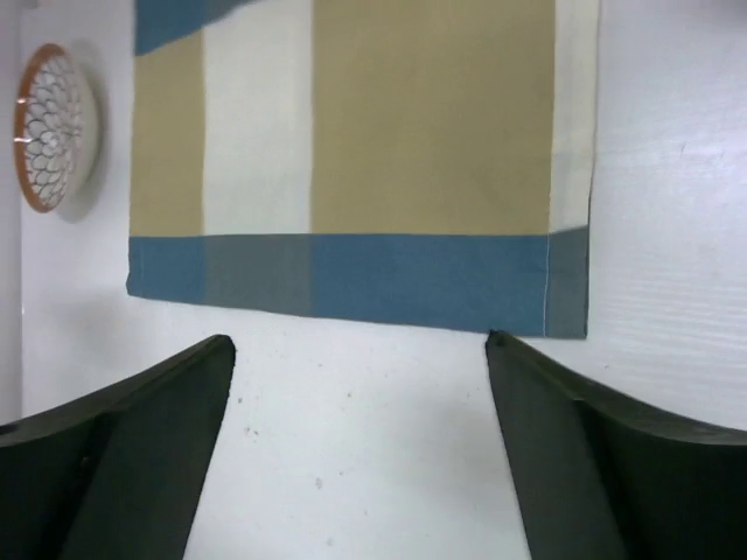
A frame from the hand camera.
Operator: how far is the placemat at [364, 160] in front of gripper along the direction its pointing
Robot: Something like 19.6 centimeters.
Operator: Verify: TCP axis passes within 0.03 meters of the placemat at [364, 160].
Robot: no
